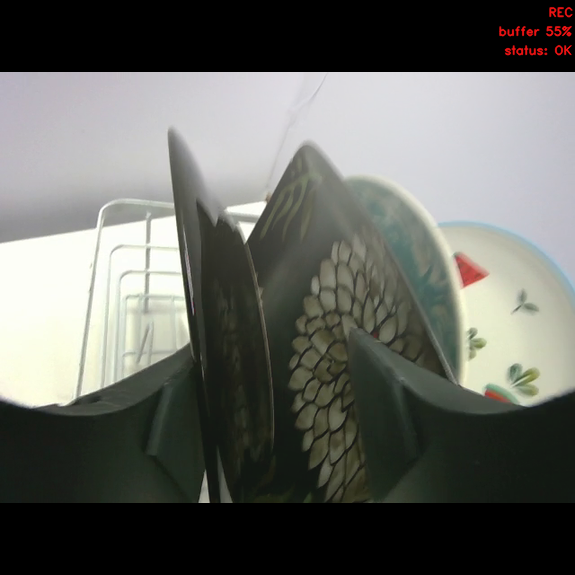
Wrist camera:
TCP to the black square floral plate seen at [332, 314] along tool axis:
1.3 inches.
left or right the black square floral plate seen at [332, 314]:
Right.
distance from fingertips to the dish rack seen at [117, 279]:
10.5 inches.
